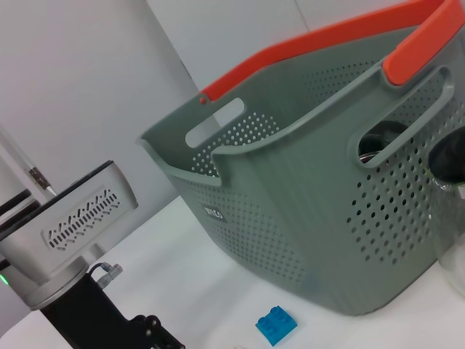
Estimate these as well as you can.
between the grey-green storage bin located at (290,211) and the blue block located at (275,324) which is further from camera the blue block
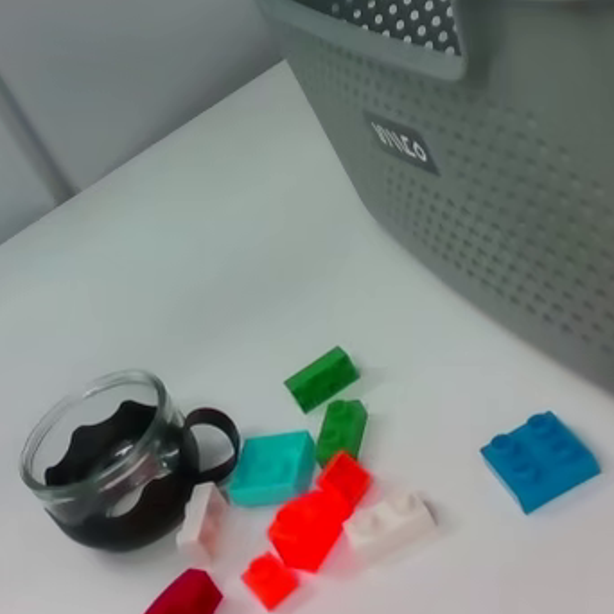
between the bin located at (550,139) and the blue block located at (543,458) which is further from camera the blue block
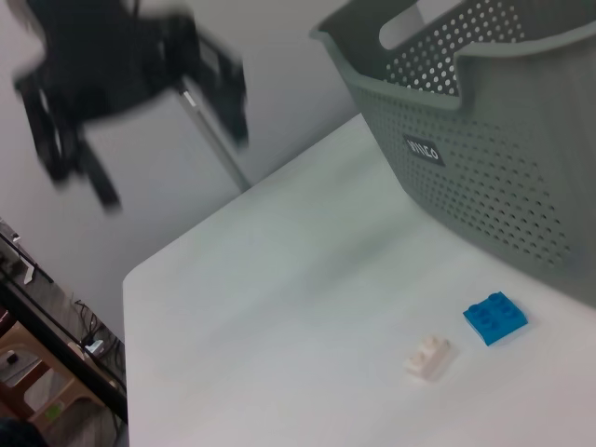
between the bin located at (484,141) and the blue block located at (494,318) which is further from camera the blue block
